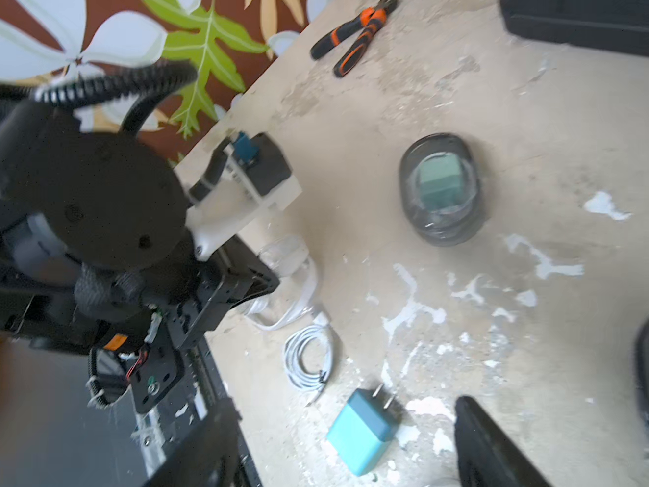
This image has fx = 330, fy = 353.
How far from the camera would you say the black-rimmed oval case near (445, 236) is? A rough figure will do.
about 31 centimetres
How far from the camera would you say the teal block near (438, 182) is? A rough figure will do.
about 31 centimetres
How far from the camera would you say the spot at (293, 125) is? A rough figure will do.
about 51 centimetres
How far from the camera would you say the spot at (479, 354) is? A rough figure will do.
about 27 centimetres
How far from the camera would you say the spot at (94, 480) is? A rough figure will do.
about 42 centimetres
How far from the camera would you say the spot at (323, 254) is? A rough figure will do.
about 39 centimetres
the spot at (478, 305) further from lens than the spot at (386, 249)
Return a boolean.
false
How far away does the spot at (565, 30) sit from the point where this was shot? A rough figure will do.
about 32 centimetres
